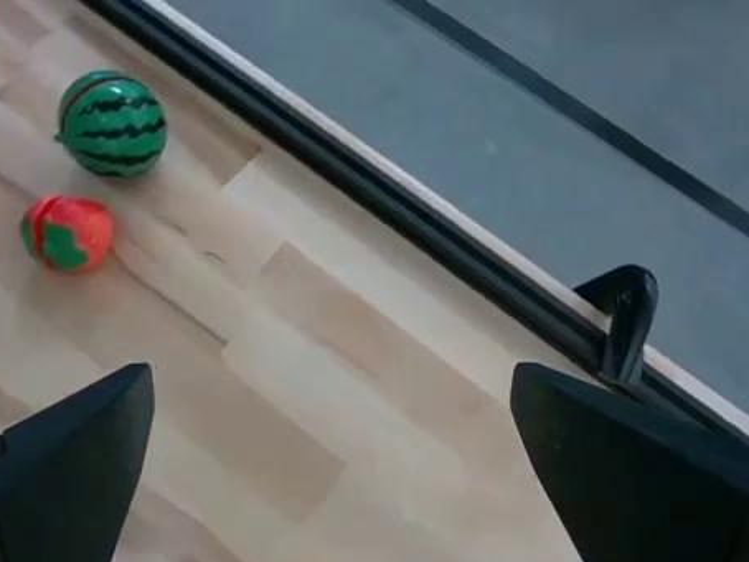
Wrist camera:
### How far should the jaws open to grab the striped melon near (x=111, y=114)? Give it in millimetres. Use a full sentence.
In reality, the striped melon near (x=111, y=114) is 59 millimetres wide.

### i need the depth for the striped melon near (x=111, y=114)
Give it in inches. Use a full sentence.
Along the camera's viewing axis, the striped melon near (x=111, y=114) is 11.8 inches out.

